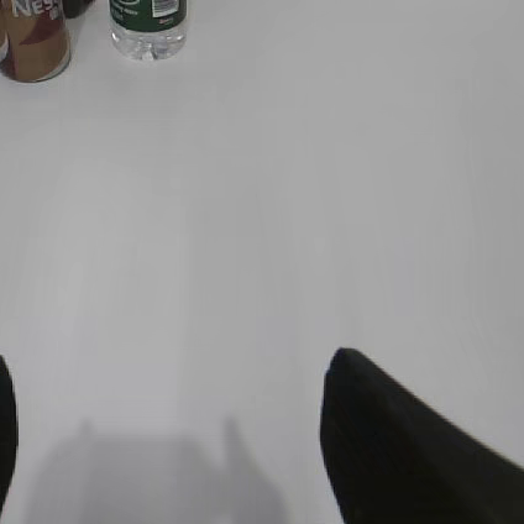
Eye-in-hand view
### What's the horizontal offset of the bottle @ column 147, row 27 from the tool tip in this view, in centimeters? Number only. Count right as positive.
-1.0

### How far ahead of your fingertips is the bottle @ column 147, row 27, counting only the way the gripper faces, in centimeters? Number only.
31.7

